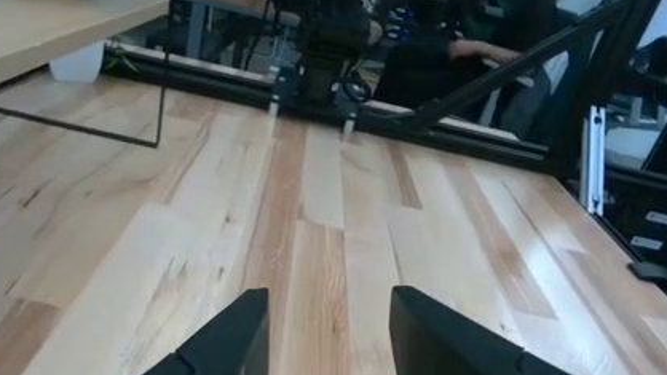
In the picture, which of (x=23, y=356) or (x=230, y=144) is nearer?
(x=23, y=356)

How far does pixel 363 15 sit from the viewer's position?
2.271 ft

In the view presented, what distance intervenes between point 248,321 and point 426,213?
490mm

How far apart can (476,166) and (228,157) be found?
368 mm

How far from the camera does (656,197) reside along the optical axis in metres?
0.807

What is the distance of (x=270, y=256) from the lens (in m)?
0.410

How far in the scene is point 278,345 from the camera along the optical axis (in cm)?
32.0

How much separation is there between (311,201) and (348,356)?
0.212 m

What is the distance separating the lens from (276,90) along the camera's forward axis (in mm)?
747

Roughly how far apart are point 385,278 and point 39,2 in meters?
0.326

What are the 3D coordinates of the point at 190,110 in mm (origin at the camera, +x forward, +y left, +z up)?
(673, 188, 100)

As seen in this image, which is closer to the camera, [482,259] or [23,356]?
[23,356]

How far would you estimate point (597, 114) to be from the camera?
0.745 metres

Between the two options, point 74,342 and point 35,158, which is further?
point 35,158

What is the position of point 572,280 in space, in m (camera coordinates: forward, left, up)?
(0.508, -0.227, -0.089)

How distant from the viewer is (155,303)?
0.323 metres

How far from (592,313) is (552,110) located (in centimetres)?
42.1

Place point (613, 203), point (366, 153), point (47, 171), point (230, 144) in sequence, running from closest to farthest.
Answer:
point (47, 171)
point (230, 144)
point (366, 153)
point (613, 203)

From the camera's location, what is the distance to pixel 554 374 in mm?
70

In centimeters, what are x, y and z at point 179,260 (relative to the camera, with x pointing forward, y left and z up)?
(37.3, 11.5, -5.4)

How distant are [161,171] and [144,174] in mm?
20

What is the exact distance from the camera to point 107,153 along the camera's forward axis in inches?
19.62

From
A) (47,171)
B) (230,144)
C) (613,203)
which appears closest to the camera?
(47,171)
